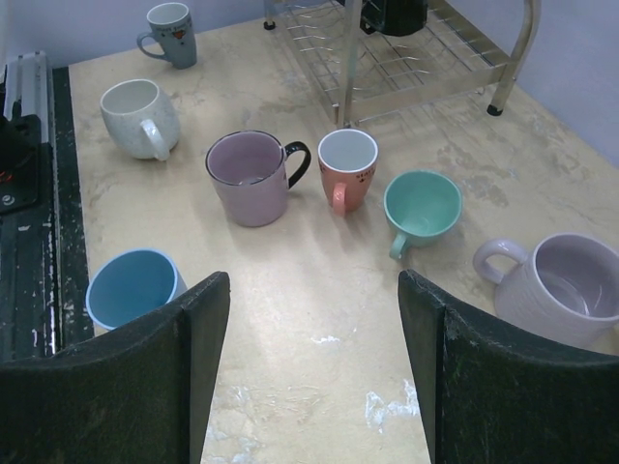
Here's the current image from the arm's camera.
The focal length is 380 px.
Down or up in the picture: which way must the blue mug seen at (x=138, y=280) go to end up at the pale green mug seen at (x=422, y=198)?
up
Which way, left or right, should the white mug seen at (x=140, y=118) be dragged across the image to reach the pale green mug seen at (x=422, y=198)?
right
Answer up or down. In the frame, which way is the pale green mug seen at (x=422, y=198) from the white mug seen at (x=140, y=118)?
down
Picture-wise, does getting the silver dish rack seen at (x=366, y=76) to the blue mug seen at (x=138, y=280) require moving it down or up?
down
